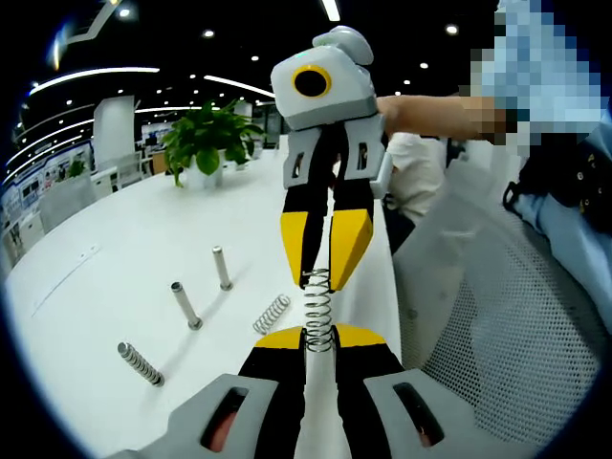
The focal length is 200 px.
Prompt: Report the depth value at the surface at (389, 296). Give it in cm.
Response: Depth: 24.6 cm.

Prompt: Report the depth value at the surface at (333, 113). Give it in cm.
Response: Depth: 14.1 cm.

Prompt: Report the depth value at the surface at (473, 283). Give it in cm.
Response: Depth: 17.0 cm.

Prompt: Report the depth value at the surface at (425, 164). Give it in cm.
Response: Depth: 78.7 cm.

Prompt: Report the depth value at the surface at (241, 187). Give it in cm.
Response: Depth: 63.5 cm.

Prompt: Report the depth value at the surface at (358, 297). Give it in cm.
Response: Depth: 24.5 cm.

